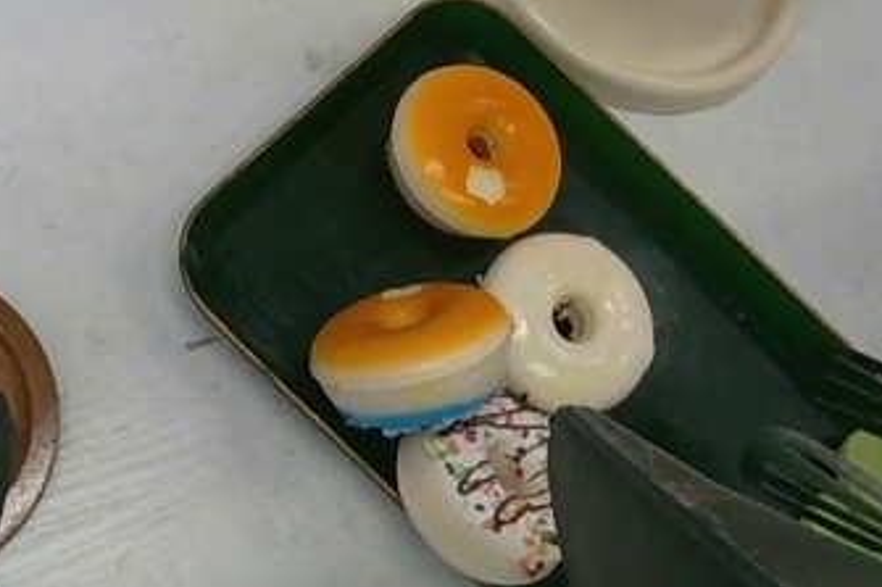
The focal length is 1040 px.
How far are you from the cream donut @ (406, 359)? Measure from the fingertips. Answer: 18.5 centimeters
Figure out whether the sprinkled donut @ (469, 475) lies left or right of the hand. Answer: right
Should the hand be moved left or right to match up with the orange donut @ (477, 153)? Answer: right
Quick one: depth of the sprinkled donut @ (469, 475)? Answer: 33.4 centimeters
